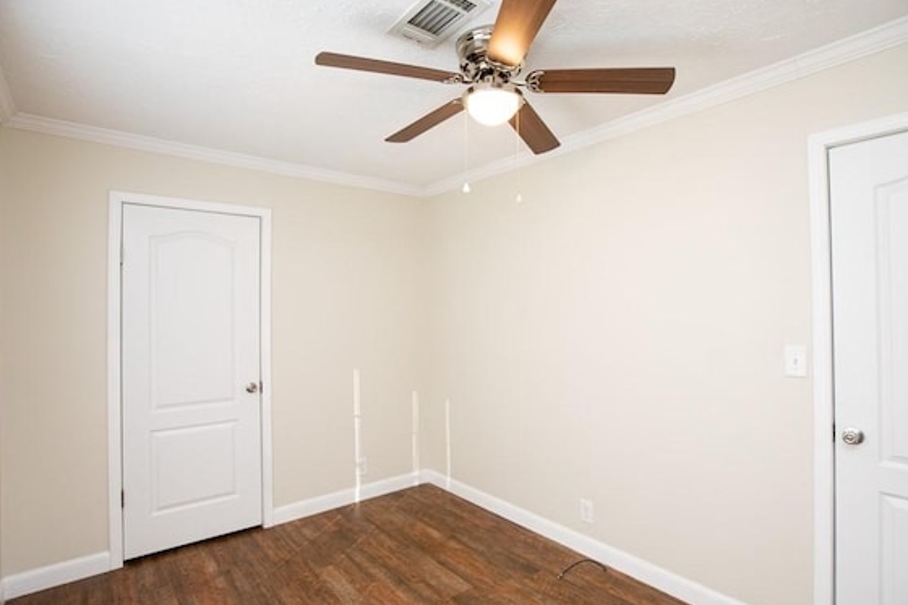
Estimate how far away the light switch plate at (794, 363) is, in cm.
206.8
